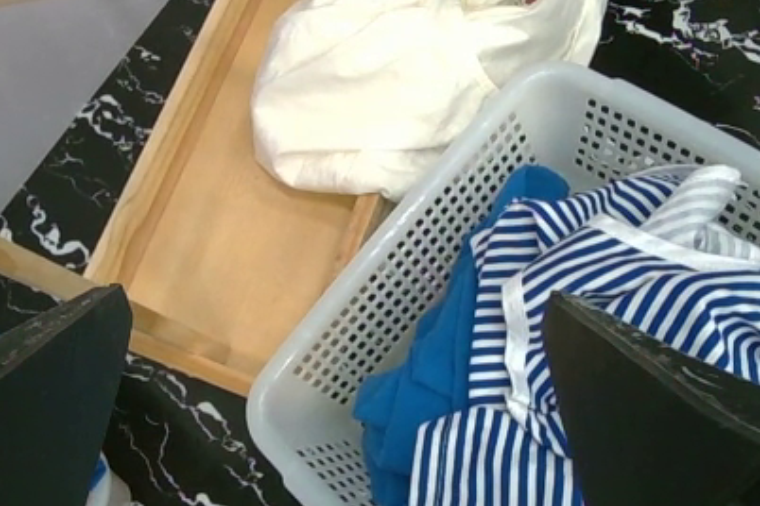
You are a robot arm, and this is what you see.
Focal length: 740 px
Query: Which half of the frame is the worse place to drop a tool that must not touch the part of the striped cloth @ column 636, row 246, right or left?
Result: right
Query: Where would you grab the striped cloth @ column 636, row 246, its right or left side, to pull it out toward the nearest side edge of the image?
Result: right
